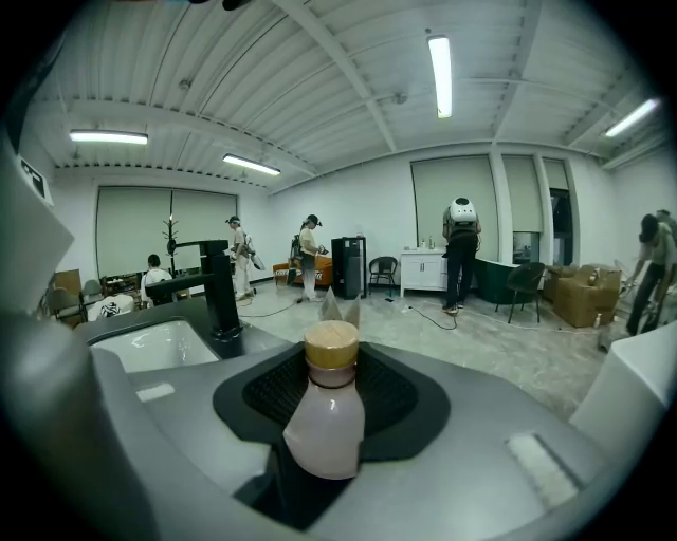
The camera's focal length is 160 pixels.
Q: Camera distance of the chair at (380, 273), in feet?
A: Somewhere near 9.6 ft.
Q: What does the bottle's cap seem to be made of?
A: Wood, or something wood-look
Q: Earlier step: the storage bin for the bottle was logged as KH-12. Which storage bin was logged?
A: KH-12
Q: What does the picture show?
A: A fisheye view of a pale bottle with a wood-look cap held near a grey surface, with several people, some wearing backpacks, working around a bright room behind it.
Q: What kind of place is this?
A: It is a large white-walled indoor room with a corrugated ceiling, strip lights and several work areas.
